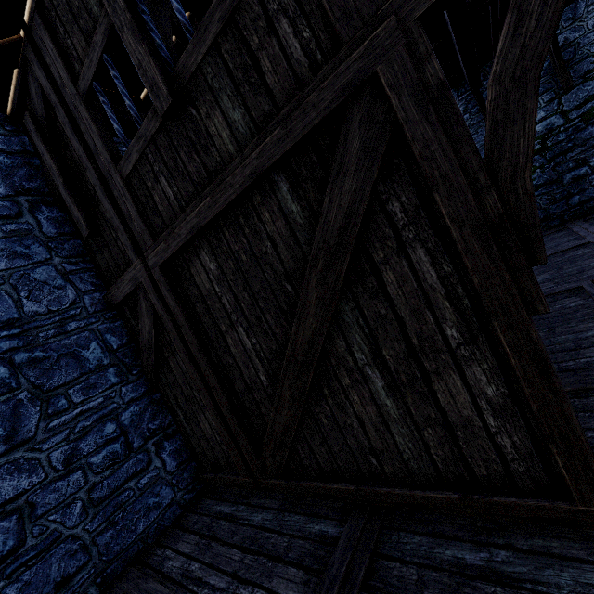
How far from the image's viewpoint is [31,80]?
3.54 m

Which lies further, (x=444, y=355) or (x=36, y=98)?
(x=36, y=98)

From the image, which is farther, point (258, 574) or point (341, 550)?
point (258, 574)

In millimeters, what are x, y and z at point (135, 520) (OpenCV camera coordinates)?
(-1995, 2749, 3658)

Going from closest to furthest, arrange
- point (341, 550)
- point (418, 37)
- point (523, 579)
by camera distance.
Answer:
point (418, 37), point (523, 579), point (341, 550)

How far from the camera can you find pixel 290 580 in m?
2.37

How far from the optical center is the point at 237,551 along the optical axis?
2.92m

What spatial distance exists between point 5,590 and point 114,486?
1076mm

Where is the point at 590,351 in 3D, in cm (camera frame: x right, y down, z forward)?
(329, 61, 332)

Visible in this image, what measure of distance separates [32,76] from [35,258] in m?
2.14

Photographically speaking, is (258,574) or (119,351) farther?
(119,351)

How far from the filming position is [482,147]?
10781 mm

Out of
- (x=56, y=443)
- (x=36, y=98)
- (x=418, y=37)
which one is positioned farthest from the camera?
(x=36, y=98)

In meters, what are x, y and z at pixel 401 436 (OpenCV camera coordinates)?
(0.81, 1.08, 2.29)

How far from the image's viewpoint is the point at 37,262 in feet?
12.5

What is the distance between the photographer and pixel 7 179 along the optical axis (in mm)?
3861

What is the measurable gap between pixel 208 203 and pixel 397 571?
3122 millimetres

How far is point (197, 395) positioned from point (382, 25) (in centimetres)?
387

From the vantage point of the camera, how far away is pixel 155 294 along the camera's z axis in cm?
343

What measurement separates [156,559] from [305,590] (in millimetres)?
2152

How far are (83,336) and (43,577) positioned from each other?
2487mm

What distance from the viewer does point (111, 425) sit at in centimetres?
380

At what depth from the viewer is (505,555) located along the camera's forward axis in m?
1.88
